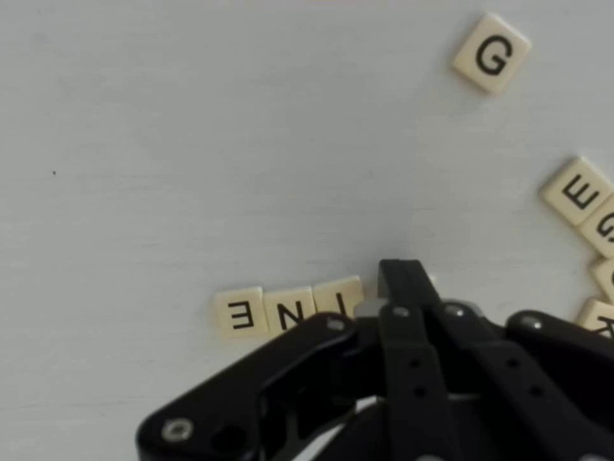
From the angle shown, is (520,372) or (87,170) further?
(87,170)

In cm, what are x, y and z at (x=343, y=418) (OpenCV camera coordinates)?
(0.9, 4.8, 12.0)

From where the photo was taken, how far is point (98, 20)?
0.492ft

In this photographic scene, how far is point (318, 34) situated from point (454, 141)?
0.057m

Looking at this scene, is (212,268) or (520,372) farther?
(212,268)

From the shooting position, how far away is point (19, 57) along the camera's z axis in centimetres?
15.4

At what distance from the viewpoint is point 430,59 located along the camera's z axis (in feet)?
0.495

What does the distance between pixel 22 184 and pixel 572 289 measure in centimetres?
20.5

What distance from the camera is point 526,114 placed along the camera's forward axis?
0.156m

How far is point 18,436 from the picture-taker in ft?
0.668

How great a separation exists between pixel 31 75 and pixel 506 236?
171mm

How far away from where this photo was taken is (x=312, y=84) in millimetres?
154

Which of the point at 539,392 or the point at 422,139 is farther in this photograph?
the point at 422,139

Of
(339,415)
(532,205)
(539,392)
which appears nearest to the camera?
(539,392)

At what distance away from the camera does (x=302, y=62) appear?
152 mm

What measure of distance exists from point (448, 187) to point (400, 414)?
102 millimetres

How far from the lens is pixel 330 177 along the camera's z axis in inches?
6.46

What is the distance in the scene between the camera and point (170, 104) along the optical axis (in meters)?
0.158

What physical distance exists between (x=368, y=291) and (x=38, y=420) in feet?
0.493

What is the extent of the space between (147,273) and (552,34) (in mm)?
161

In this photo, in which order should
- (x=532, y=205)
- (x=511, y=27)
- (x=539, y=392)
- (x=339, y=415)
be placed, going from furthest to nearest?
(x=532, y=205), (x=511, y=27), (x=339, y=415), (x=539, y=392)

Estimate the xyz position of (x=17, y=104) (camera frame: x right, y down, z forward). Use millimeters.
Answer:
(-96, -42, 159)

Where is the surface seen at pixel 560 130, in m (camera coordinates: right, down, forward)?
(0.086, -0.034, 0.157)
